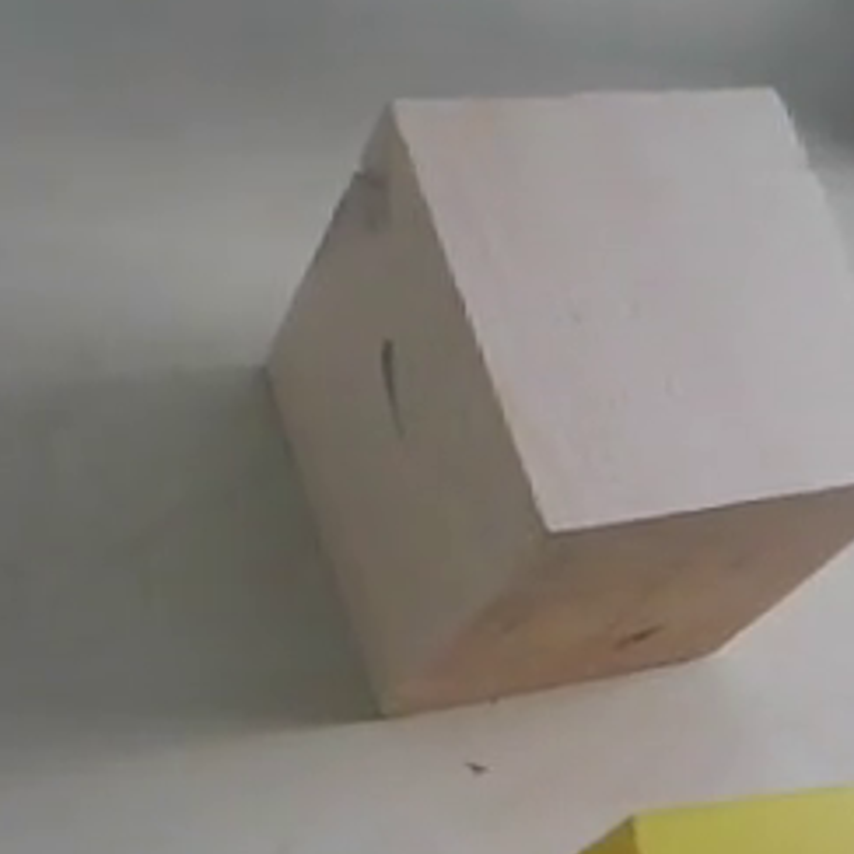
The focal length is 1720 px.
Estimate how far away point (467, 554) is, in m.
0.284
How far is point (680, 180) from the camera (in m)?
0.298
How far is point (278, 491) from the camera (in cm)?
34.1
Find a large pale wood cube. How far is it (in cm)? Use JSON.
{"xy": [593, 393], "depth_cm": 27.2}
